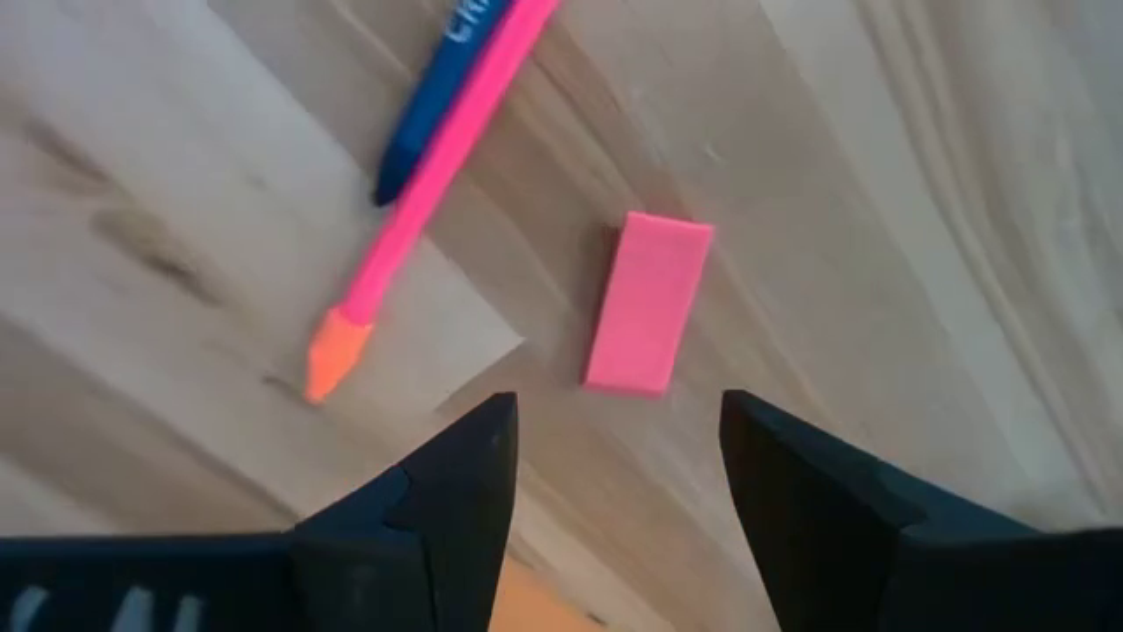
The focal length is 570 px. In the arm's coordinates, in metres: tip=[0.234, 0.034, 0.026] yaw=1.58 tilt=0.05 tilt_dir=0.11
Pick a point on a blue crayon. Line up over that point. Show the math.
Blue crayon: pixel (399, 164)
Where the gripper would land: (611, 327)
Error right in the picture ~ -0.048 m
Error up in the picture ~ 0.041 m
Picture right, in the arm's axes = (cos(yaw), sin(yaw)) = (cos(1.58), sin(1.58)) = (-0.009, 1.000)
Picture up, in the arm's axes = (-sin(yaw), cos(yaw)) = (-1.000, -0.009)
Move = error right * picture right + error up * picture up = -0.048 * (-0.009, 1.000) + 0.041 * (-1.000, -0.009) = (-0.041, -0.048) m
Goal = tip + move = (0.234, 0.034) + (-0.041, -0.048) = (0.193, -0.014) m
Distance to move = sqrt((-0.041)**2 + (-0.048)**2) = 0.063 m
Already lined up (within 0.02 m)? 0.063 >= 0.02, so no
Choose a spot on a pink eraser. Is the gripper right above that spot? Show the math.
Pink eraser: pixel (664, 244)
Where the gripper would land: (611, 327)
Error right in the picture ~ 0.012 m
Error up in the picture ~ 0.022 m
Picture right, in the arm's axes = (cos(yaw), sin(yaw)) = (cos(1.58), sin(1.58)) = (-0.009, 1.000)
Picture up, in the arm's axes = (-sin(yaw), cos(yaw)) = (-1.000, -0.009)
Move = error right * picture right + error up * picture up = 0.012 * (-0.009, 1.000) + 0.022 * (-1.000, -0.009) = (-0.022, 0.012) m
Goal = tip + move = (0.234, 0.034) + (-0.022, 0.012) = (0.212, 0.046) m
Distance to move = sqrt((-0.022)**2 + 0.012**2) = 0.025 m
Lined up (within 0.02 m)? 0.025 >= 0.02, so no
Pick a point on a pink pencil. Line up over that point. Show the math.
Pink pencil: pixel (348, 322)
Where the gripper would land: (611, 327)
Error right in the picture ~ -0.064 m
Error up in the picture ~ 0.005 m
Picture right, in the arm's axes = (cos(yaw), sin(yaw)) = (cos(1.58), sin(1.58)) = (-0.009, 1.000)
Picture up, in the arm's axes = (-sin(yaw), cos(yaw)) = (-1.000, -0.009)
Move = error right * picture right + error up * picture up = -0.064 * (-0.009, 1.000) + 0.005 * (-1.000, -0.009) = (-0.004, -0.064) m
Goal = tip + move = (0.234, 0.034) + (-0.004, -0.064) = (0.230, -0.030) m
Distance to move = sqrt((-0.004)**2 + (-0.064)**2) = 0.064 m
Already lined up (within 0.02 m)? 0.064 >= 0.02, so no
